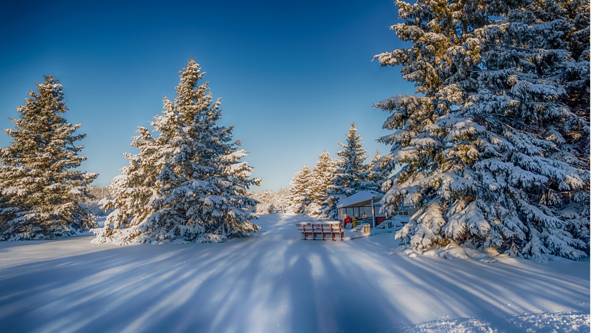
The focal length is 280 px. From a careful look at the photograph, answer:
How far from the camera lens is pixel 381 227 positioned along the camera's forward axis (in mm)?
21266

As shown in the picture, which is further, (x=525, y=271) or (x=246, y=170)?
(x=246, y=170)

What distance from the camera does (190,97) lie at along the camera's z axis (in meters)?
17.1

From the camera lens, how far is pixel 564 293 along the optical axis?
532 centimetres

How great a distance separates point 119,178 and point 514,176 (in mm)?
17815

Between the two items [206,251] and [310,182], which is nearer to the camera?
[206,251]

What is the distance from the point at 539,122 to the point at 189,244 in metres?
15.5

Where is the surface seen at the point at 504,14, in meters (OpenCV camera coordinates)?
(8.40, -6.10, 11.38)

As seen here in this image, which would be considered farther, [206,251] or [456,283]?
[206,251]

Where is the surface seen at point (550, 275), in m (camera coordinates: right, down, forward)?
(5.98, 2.55, 6.64)

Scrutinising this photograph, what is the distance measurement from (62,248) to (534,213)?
61.4ft

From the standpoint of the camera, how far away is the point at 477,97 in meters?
9.52

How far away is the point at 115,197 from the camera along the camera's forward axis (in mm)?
15398

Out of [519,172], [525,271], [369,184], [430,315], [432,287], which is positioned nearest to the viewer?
[430,315]

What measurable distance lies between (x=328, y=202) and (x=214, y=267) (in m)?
25.5

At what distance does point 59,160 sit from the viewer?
63.7 feet

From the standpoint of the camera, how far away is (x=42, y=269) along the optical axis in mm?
8312

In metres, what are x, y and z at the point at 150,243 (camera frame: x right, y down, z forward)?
(-7.59, 4.00, 14.81)

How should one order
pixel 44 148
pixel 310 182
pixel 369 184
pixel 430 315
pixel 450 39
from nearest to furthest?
1. pixel 430 315
2. pixel 450 39
3. pixel 44 148
4. pixel 369 184
5. pixel 310 182

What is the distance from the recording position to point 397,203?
10109 mm

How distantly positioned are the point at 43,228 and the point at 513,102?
2558cm

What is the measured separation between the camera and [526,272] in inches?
278

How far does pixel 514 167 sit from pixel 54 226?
79.9ft
